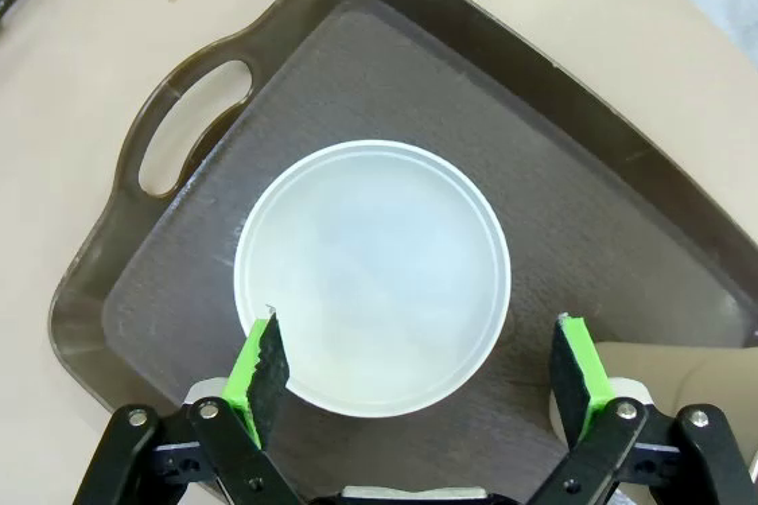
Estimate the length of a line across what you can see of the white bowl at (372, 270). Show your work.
Real size ≈ 11.6 cm
Edges: (289, 167), (460, 387)
Apparent size = √((460 − 289)² + (387 − 167)²) = 279 px
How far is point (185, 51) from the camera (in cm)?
25.5
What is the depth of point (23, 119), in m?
0.235
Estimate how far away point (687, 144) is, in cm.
28.7
